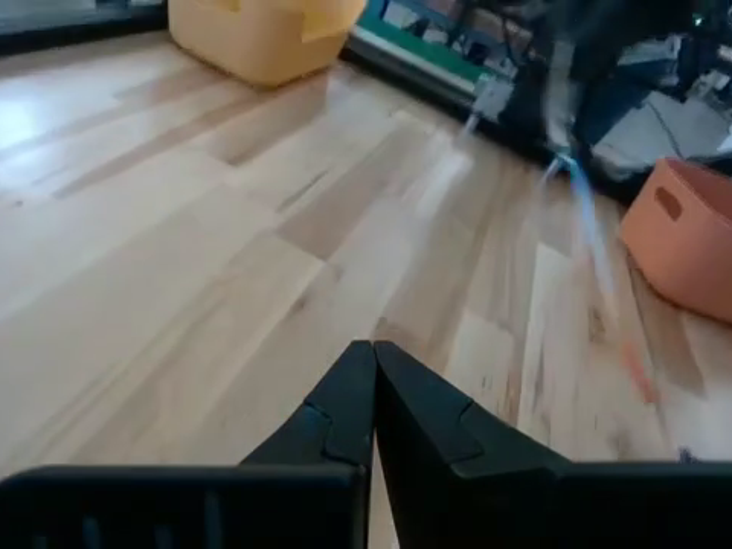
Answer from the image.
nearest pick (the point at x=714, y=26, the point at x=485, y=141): the point at x=485, y=141
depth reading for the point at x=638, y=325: 15 inches
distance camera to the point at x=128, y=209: 10 inches
